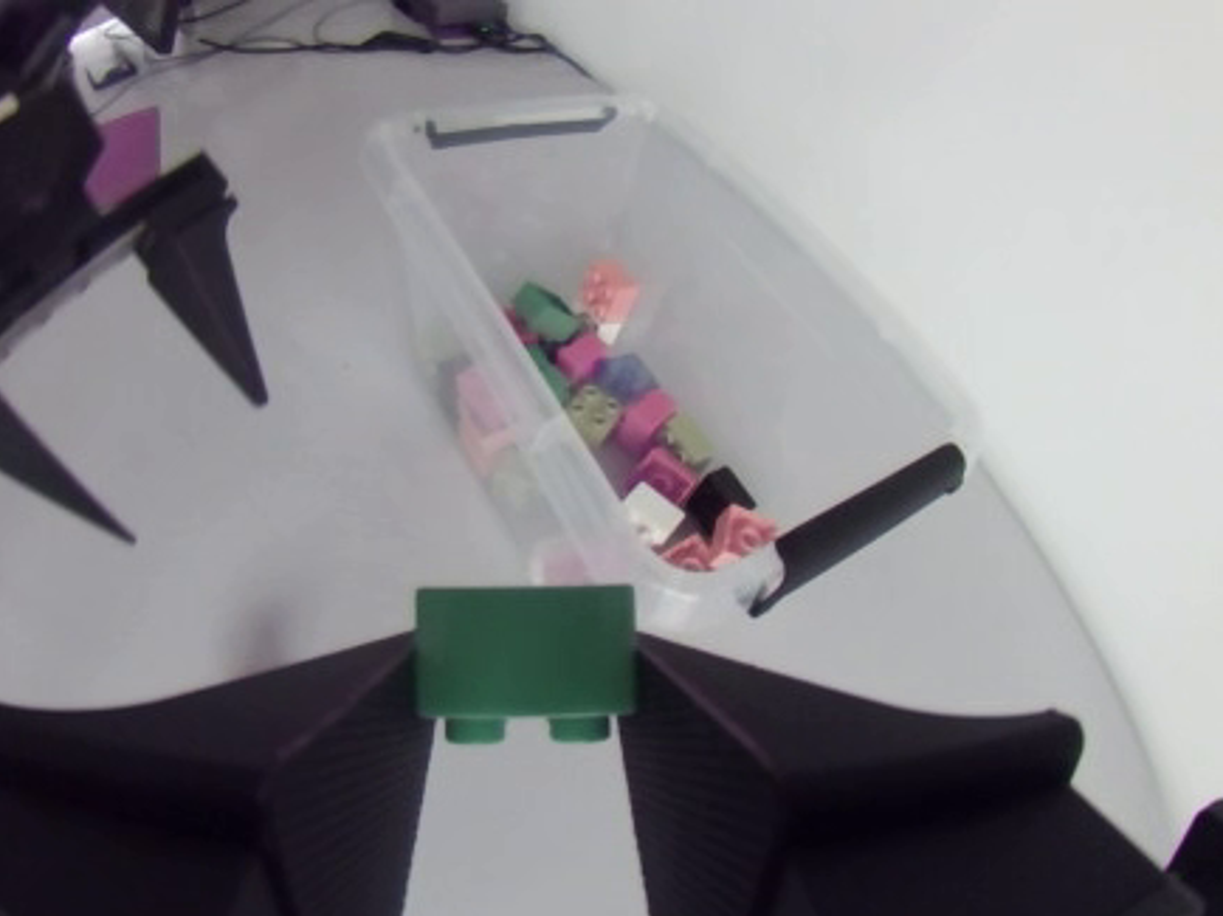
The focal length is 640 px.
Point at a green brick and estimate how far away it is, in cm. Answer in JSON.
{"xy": [525, 655], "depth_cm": 9.7}
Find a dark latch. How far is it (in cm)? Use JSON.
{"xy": [858, 528], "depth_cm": 18.3}
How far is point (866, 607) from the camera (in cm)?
37.2
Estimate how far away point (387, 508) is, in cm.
36.8
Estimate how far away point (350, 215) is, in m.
0.517
